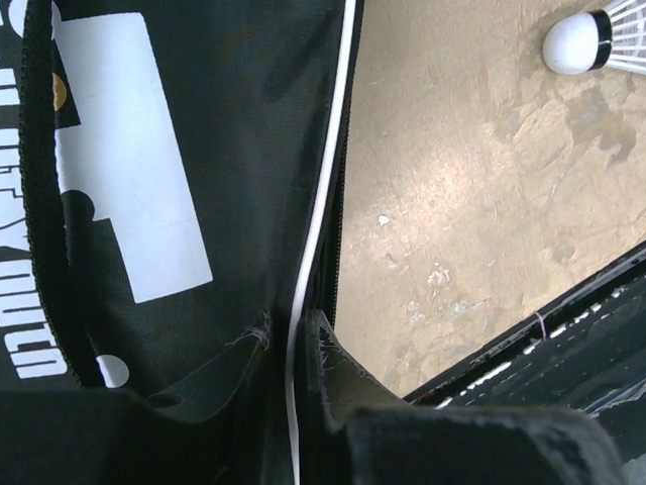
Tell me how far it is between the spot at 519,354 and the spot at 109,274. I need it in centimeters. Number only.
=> 22.2
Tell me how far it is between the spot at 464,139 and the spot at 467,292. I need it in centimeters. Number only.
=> 8.2
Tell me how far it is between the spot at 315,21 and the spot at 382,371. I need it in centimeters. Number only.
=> 17.8
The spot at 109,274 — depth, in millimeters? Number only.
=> 175
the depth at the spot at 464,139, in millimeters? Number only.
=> 221
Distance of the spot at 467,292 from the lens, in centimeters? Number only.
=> 24.1
